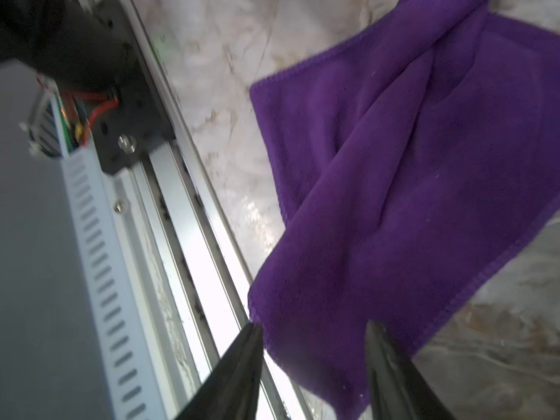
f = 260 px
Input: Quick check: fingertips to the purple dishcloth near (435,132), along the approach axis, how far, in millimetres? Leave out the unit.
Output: 104
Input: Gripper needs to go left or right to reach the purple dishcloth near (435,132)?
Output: right
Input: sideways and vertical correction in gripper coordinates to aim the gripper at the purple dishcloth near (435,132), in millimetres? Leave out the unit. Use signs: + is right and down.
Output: (77, -41)
